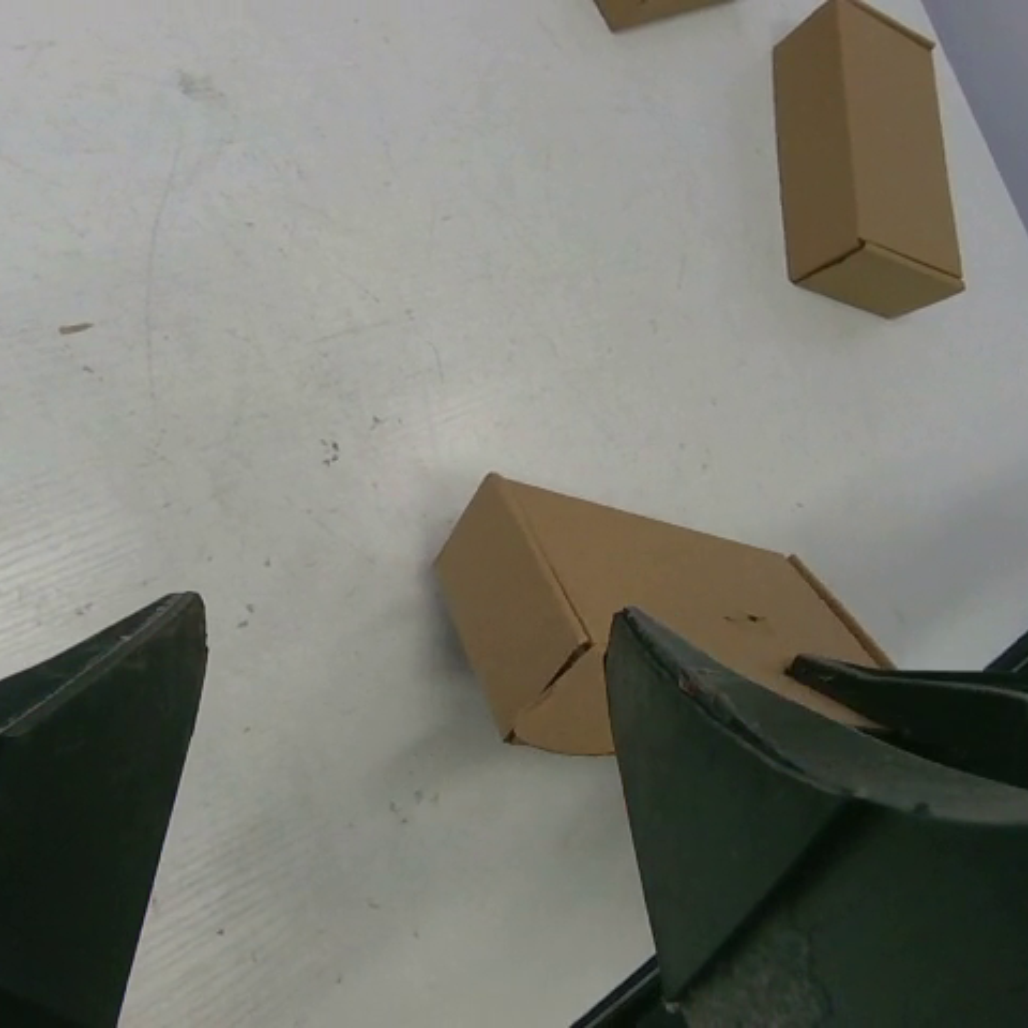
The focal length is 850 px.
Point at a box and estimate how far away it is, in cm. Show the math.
Position in the image: (859, 133)
Endpoints: (779, 169), (943, 148)
Size in the image = √((943 - 779)² + (169 - 148)²) = 165 px
Real size ≈ 10.4 cm
Distance = focal length × real size / size in the image = 850 × 10.4 / 165 = 53.6 cm
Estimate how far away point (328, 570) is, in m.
0.351
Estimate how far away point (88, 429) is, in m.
0.321
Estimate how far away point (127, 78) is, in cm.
35.9
